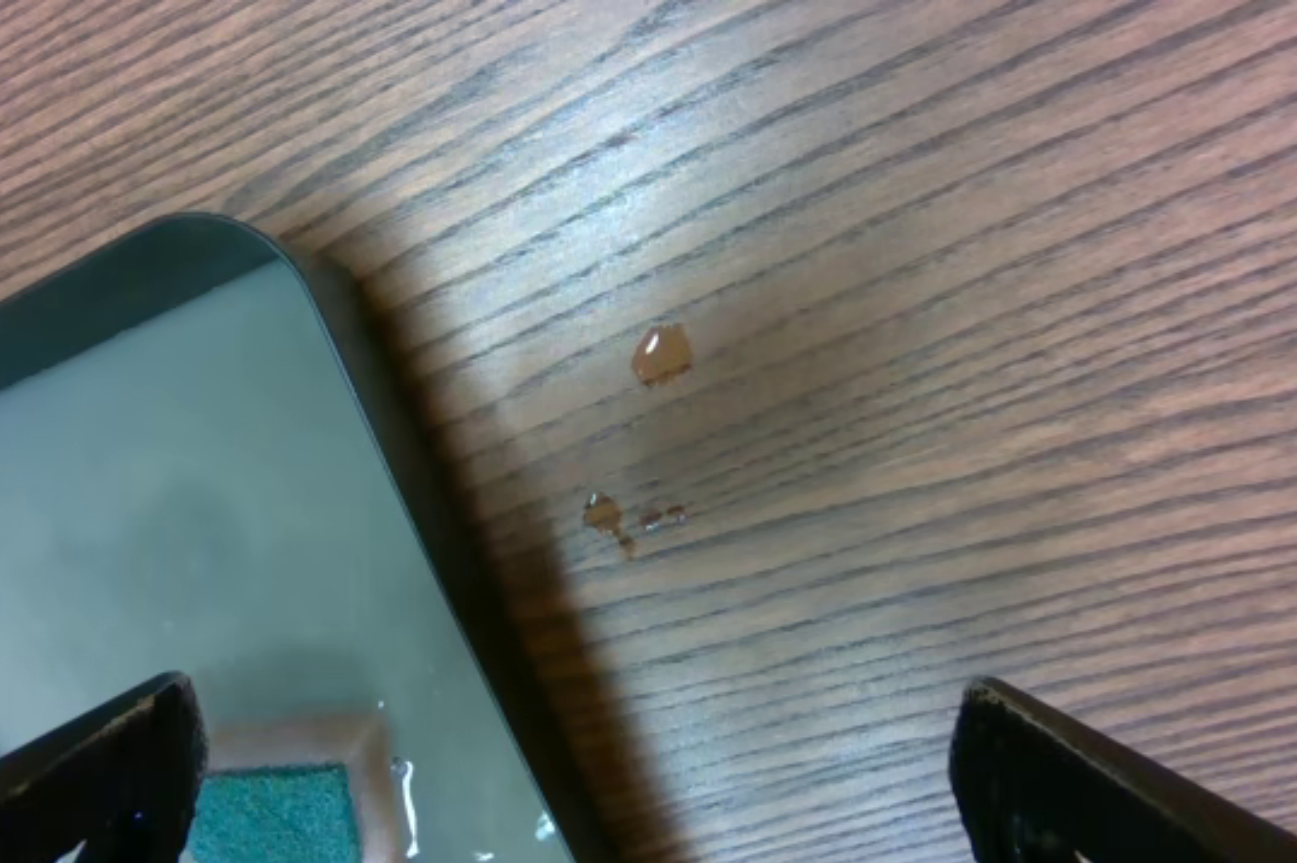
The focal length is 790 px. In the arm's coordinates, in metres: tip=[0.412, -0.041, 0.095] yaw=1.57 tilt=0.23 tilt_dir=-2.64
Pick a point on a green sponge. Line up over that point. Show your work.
Green sponge: at (273, 811)
Where the gripper would land: (621, 481)
Gap right in the image: about -0.084 m
Gap up in the image: about -0.081 m
Image right, in the arm's axes = (cos(yaw), sin(yaw)) = (cos(1.57), sin(1.57)) = (0.001, 1.000)
Image up, in the arm's axes = (-sin(yaw), cos(yaw)) = (-1.000, 0.001)
Move = gap right * image right + gap up * image up = -0.084 * (0.001, 1.000) + (-0.081) * (-1.000, 0.001) = (0.081, -0.084) m
Goal = tip + move = (0.412, -0.041) + (0.081, -0.084) = (0.493, -0.125) m
Length of the move = sqrt(0.081^2 + (-0.084)^2) = 0.117 m
Lined up before moving (within 0.02 m)? 0.117 >= 0.02, so no
